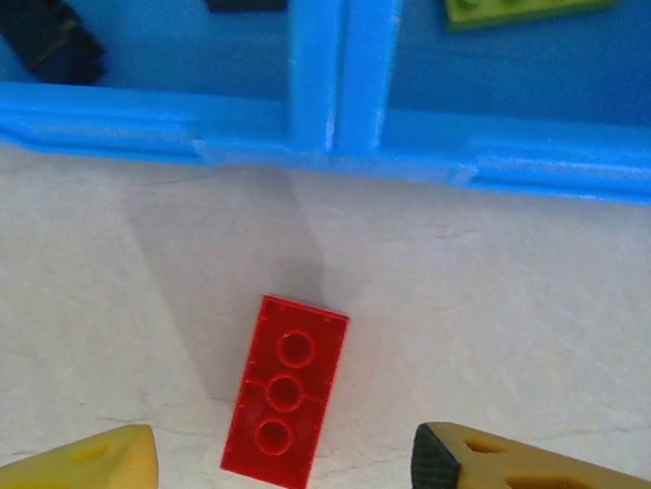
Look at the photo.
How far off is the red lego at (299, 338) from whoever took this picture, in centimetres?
18.2 cm
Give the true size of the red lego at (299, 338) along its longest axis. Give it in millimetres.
63 mm
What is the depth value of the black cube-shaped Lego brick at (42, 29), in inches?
7.0 in
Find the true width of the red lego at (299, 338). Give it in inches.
1.2 in
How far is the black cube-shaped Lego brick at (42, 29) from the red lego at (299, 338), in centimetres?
14.1 cm
